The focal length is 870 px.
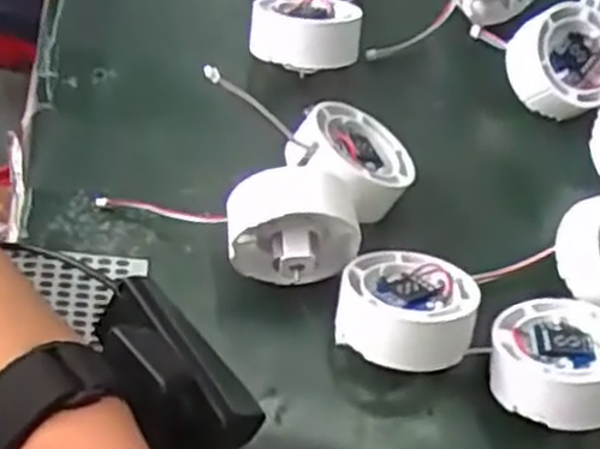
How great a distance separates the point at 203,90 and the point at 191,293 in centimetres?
12.6

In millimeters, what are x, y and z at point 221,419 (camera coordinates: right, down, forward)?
(-27, 68, 301)

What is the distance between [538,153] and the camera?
457mm

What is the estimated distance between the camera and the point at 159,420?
0.288 metres

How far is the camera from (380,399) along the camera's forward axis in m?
0.363

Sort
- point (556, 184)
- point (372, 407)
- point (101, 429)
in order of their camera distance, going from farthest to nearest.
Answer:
1. point (556, 184)
2. point (372, 407)
3. point (101, 429)

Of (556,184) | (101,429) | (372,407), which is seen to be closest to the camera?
(101,429)

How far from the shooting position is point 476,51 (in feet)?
1.629

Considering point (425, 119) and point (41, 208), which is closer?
point (41, 208)

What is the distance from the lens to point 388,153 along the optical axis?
0.404m

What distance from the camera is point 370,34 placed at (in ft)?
1.535

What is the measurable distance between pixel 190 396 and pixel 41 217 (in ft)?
0.438

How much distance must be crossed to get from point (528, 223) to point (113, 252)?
7.87 inches

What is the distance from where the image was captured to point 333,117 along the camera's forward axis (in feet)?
1.314

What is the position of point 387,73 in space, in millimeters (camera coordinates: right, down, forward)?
(48, -83, 487)

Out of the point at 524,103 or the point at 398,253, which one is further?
the point at 524,103

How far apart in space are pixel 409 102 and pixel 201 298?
6.55 inches

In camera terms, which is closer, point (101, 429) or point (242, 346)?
point (101, 429)

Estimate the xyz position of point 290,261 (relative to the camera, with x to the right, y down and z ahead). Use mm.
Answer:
(-4, 15, 353)

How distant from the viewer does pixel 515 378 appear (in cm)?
33.9

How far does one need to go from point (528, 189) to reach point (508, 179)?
0.038 feet

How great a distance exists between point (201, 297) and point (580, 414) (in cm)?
16.1

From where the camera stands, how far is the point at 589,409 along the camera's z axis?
33.3cm
